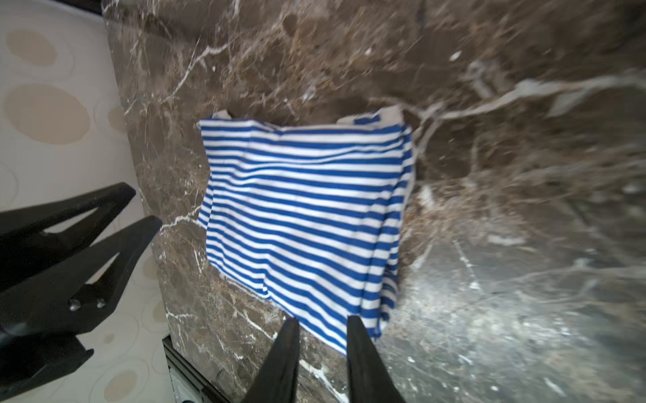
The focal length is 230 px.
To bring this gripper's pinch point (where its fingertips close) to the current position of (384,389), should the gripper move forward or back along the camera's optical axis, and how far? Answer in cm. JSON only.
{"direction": "back", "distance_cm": 3.5}

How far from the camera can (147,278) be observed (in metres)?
0.553

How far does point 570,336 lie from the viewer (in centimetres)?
11.8

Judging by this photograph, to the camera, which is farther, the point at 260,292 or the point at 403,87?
the point at 260,292

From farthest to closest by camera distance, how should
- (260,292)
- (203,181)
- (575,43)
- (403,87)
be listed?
(203,181)
(260,292)
(403,87)
(575,43)

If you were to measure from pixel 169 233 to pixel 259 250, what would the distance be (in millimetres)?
324

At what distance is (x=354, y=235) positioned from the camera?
0.155m

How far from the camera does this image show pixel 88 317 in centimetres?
15.3

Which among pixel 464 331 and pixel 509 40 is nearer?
pixel 509 40

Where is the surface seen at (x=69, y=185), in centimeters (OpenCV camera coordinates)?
(-50.5, -2.6, 45.1)

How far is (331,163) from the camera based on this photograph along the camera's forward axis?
6.52 inches

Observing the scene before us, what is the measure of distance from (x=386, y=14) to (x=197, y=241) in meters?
0.366

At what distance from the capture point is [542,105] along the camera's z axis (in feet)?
0.361

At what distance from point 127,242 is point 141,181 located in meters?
0.411

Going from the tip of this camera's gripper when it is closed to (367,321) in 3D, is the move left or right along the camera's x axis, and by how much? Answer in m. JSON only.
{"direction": "right", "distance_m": 0.026}

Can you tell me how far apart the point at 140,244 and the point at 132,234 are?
15 millimetres

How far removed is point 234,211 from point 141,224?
0.267ft

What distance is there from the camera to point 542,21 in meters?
0.105

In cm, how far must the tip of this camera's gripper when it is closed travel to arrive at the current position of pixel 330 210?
8.6

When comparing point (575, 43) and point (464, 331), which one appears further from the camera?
point (464, 331)

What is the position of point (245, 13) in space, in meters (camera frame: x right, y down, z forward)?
(-0.073, -0.166, 0.216)

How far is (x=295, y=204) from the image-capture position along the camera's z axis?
0.188 metres

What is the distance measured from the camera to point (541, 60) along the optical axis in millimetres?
108

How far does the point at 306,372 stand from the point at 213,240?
6.83 inches

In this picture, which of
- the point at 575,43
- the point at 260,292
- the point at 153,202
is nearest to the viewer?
the point at 575,43

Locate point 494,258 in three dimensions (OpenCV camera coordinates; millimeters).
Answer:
(100, 32, 132)

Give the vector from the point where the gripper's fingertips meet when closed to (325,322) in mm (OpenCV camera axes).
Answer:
(2, 28, 61)
